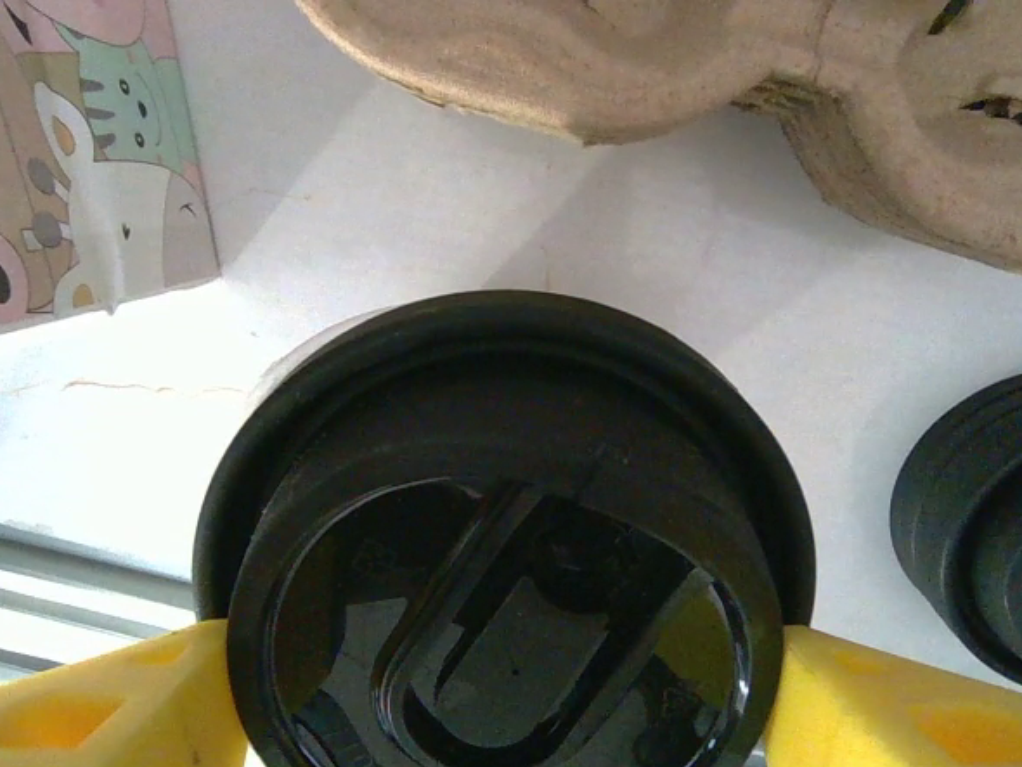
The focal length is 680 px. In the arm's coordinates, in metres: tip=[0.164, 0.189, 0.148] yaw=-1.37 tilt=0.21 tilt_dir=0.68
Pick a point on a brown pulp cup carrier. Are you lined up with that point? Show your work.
Brown pulp cup carrier: at (728, 68)
Where the gripper would land: (508, 658)
Gap right in the image ≈ 0.032 m
Gap up in the image ≈ 0.083 m
Image right, in the arm's axes = (cos(yaw), sin(yaw)) = (cos(-1.37), sin(-1.37)) = (0.199, -0.980)
Image up, in the arm's axes = (-sin(yaw), cos(yaw)) = (0.980, 0.199)
Move = gap right × image right + gap up × image up = 0.032 × (0.199, -0.980) + 0.083 × (0.980, 0.199) = (0.088, -0.015) m
Goal = tip + move = (0.164, 0.189) + (0.088, -0.015) = (0.252, 0.174) m
Length of the move = √(0.088² + (-0.015)²) = 0.089 m
Lined up (within 0.02 m)? 0.089 ≥ 0.02, so no
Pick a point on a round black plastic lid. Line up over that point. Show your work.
Round black plastic lid: at (503, 572)
Where the gripper would land: (508, 658)
Gap right in the image ≈ -0.001 m
Gap up in the image ≈ 0.016 m
Image right, in the arm's axes = (cos(yaw), sin(yaw)) = (cos(-1.37), sin(-1.37)) = (0.199, -0.980)
Image up, in the arm's axes = (-sin(yaw), cos(yaw)) = (0.980, 0.199)
Move = gap right × image right + gap up × image up = -0.001 × (0.199, -0.980) + 0.016 × (0.980, 0.199) = (0.015, 0.004) m
Goal = tip + move = (0.164, 0.189) + (0.015, 0.004) = (0.179, 0.193) m
Length of the move = √(0.015² + 0.004²) = 0.016 m
Lined up before the move (within 0.02 m)? 0.016 < 0.02, so yes
